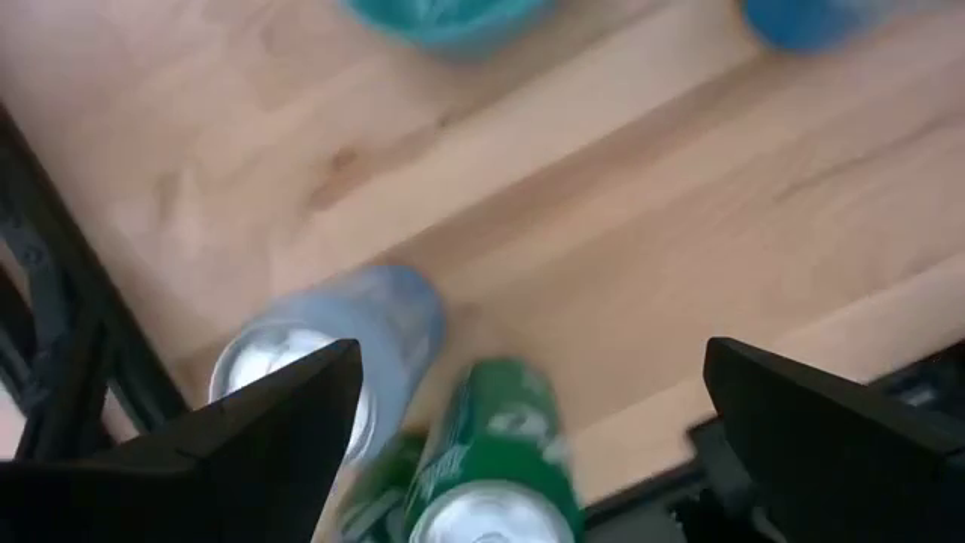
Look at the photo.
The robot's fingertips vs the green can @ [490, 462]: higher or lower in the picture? higher
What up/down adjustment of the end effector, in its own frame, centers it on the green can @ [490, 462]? down: 6.0 cm
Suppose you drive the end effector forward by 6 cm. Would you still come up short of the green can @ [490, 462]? no
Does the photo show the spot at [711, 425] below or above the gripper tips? below
